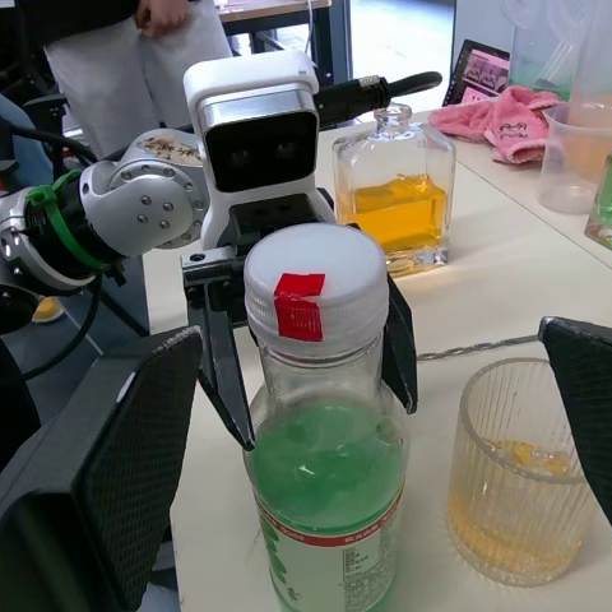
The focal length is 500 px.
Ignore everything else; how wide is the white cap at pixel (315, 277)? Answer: Probably around 3.5cm.
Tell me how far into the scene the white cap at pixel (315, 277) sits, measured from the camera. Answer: Around 12.4cm.
